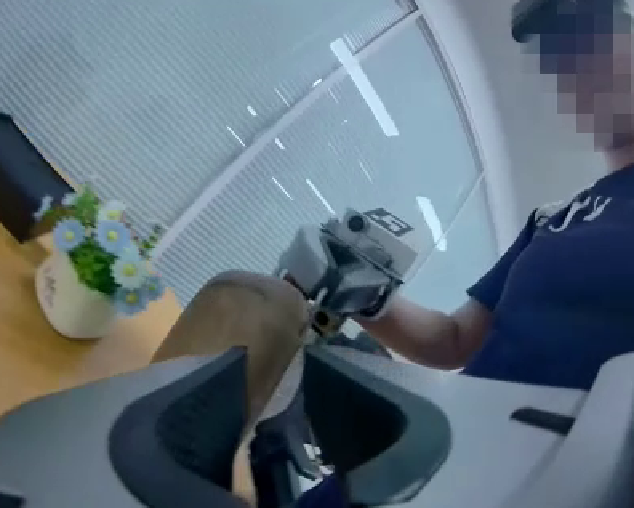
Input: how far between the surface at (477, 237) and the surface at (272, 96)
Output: 182cm
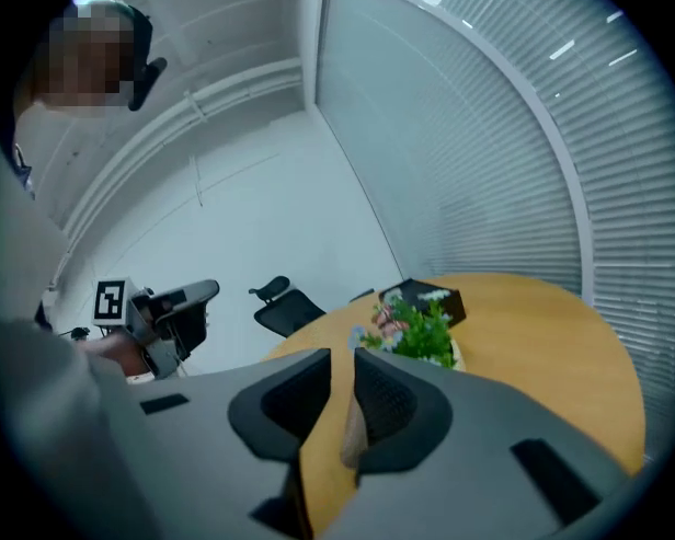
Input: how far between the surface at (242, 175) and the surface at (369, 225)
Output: 132cm
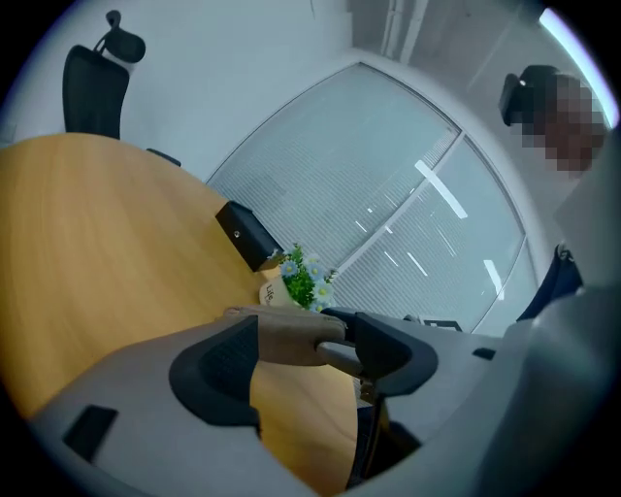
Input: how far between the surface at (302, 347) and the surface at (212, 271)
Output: 24cm
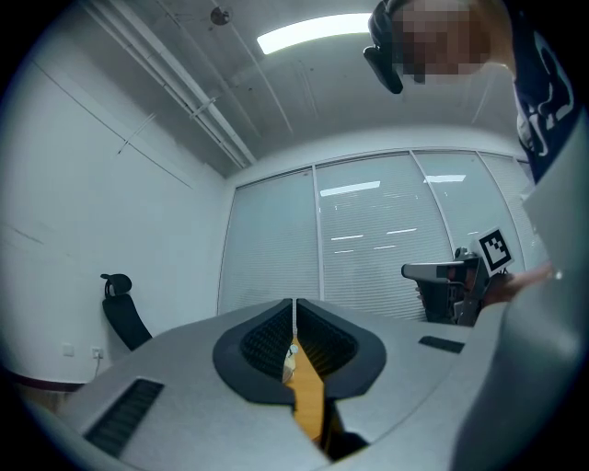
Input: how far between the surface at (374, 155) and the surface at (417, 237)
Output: 97cm
